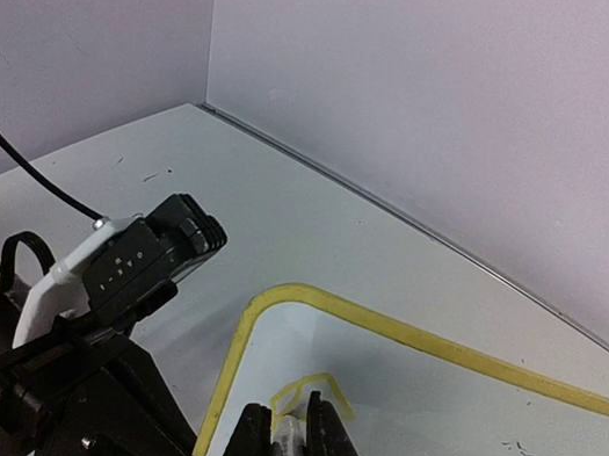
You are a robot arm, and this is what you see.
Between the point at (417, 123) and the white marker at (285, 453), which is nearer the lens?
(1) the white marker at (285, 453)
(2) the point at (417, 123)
1
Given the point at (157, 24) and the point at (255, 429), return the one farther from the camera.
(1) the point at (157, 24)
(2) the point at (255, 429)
1
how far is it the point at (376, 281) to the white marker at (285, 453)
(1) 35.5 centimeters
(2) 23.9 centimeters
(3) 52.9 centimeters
1
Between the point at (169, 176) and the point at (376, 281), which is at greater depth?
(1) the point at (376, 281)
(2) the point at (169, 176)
2
